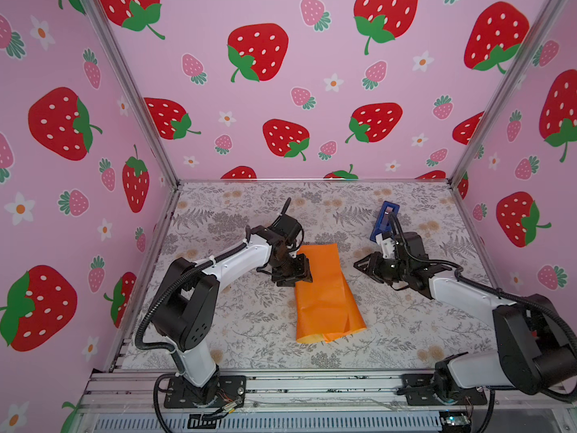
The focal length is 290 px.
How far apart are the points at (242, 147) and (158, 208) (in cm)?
42.2
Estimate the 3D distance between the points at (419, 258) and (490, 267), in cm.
50.5
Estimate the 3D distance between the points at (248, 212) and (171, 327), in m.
0.686
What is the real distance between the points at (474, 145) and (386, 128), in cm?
34.6
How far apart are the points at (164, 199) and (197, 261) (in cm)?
81.8
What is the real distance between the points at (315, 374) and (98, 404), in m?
0.553
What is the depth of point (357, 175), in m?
1.266
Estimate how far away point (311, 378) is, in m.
0.787
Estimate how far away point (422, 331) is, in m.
0.855
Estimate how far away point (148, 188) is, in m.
1.084
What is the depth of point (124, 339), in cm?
86.1
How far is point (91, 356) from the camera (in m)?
0.781
